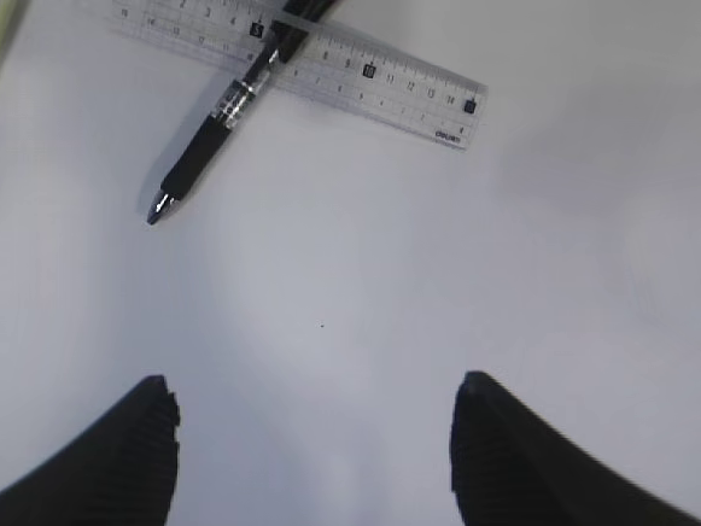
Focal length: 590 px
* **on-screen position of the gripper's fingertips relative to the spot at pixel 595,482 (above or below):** above
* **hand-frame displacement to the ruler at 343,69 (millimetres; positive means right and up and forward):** (+17, +45, +168)
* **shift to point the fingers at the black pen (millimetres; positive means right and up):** (-8, +57)
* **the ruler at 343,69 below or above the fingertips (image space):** above
